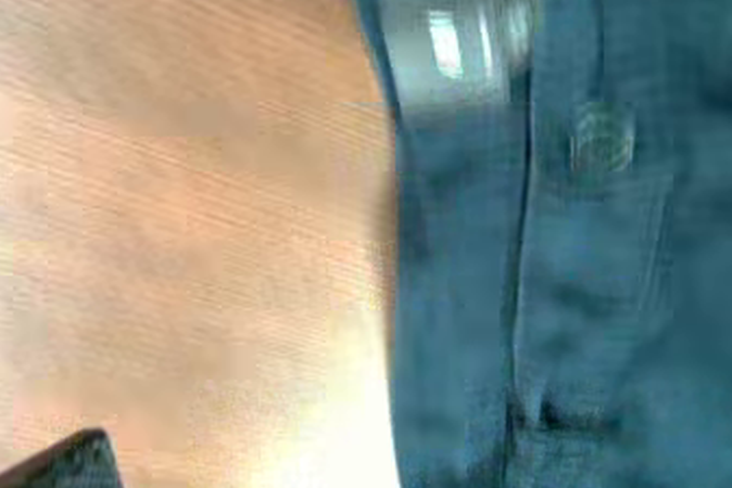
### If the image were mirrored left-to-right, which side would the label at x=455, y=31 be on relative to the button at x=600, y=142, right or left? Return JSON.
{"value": "right"}

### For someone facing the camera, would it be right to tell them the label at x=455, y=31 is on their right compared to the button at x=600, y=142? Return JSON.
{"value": "yes"}

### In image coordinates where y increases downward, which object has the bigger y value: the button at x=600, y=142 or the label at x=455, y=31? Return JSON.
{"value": "the button"}

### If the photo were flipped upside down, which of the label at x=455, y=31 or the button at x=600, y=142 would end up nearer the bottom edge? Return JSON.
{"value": "the label"}

